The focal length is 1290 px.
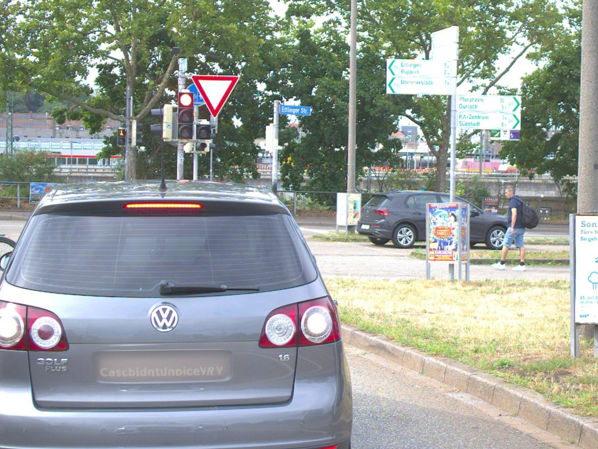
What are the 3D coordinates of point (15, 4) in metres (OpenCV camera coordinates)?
(-9.41, -7.27, 42.88)

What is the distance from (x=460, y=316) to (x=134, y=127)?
36.1 metres

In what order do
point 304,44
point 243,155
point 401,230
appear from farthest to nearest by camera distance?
point 243,155 → point 304,44 → point 401,230

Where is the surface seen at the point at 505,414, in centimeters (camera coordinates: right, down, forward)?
(141, 129, 879)

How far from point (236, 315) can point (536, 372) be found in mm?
4502

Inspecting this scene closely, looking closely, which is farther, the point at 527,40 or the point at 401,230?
the point at 527,40

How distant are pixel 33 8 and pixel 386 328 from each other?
107 ft

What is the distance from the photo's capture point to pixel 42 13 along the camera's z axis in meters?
42.4

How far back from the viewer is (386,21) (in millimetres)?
47243

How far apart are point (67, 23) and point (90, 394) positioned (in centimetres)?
4154

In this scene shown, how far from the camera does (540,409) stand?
8320 mm

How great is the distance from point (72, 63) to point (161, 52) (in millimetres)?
2984

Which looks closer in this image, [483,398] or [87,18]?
[483,398]

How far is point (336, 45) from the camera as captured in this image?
4795cm

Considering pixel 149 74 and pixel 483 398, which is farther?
pixel 149 74

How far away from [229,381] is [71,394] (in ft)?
2.27

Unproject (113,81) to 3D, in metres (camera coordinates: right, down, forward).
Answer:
(-6.62, -5.07, 45.95)

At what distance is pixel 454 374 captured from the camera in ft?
32.8

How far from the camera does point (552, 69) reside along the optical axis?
175ft

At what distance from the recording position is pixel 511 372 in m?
9.79

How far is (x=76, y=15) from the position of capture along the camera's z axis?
43608 mm

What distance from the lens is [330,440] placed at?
18.0 feet

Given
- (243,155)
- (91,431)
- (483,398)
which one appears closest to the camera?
(91,431)
